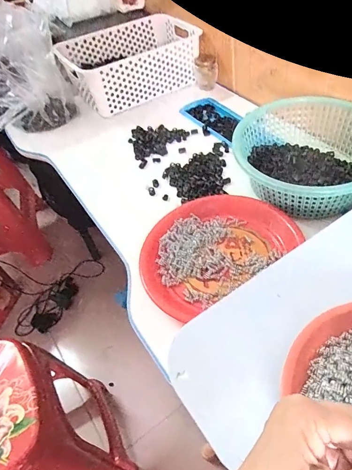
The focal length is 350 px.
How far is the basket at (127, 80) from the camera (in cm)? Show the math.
Opposite edges: (66, 72), (202, 31)
Physical size ≈ 33.6 cm
Size in pixels = √((202 − 66)² + (72 − 31)²) = 142 px
Distance = focal length × physical size / size in pixels = 350 × 33.6 / 142 = 82.8 cm
